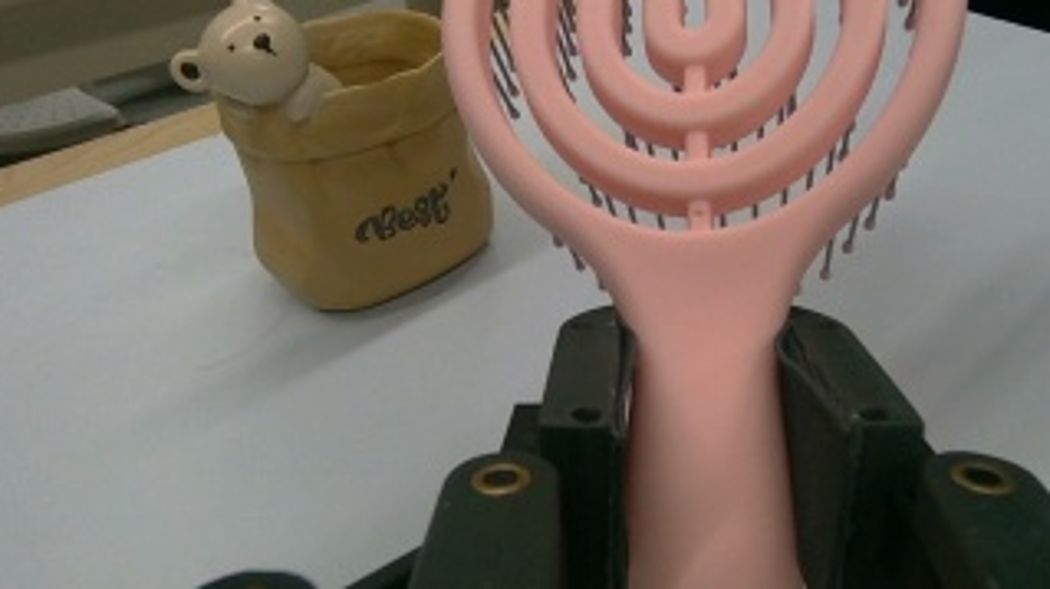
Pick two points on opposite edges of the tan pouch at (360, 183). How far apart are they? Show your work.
Physical span ≈ 10.0 cm
Endpoints: (311, 23), (395, 293)
Apparent span = √((395 - 311)² + (293 - 23)²) = 283 px
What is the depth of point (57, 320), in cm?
25.8
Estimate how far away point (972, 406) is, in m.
0.209
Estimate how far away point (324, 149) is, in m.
0.212
